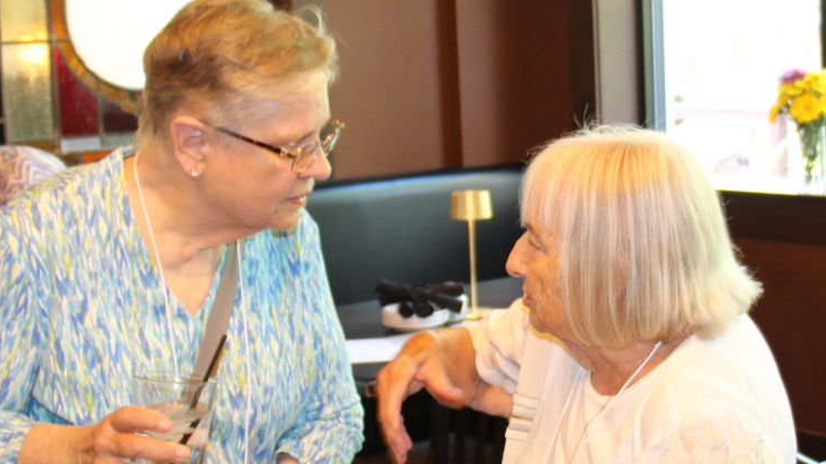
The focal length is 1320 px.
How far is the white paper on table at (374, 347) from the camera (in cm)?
391.6
